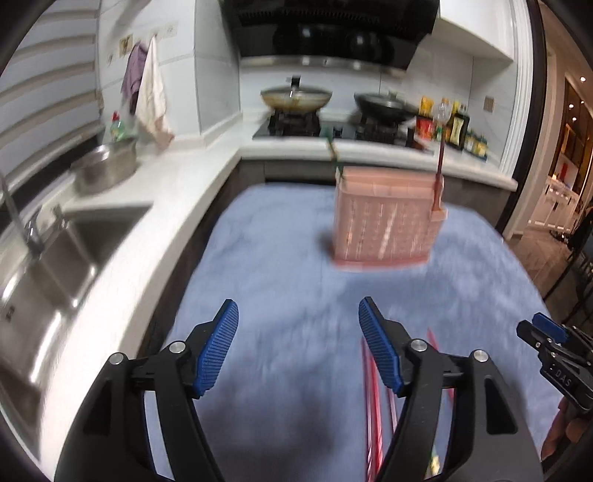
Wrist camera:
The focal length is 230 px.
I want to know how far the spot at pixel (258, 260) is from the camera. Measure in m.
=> 0.382
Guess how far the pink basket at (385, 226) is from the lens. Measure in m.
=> 0.316
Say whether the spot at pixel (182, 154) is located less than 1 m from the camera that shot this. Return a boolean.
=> True
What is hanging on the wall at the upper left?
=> Two cloths, one purple and one cream, are hanging there.
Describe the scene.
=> A kitchen is seen from above a blue surface, with black gripper fingers with blue pads in the foreground. A pink container and several thin sticks are on the surface. Behind it, white counters hold a sink on the left and a stove with two covered pans at the back.
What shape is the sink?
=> The sink is roughly rectangular.
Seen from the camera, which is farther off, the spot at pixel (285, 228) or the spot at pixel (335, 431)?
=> spot at pixel (285, 228)
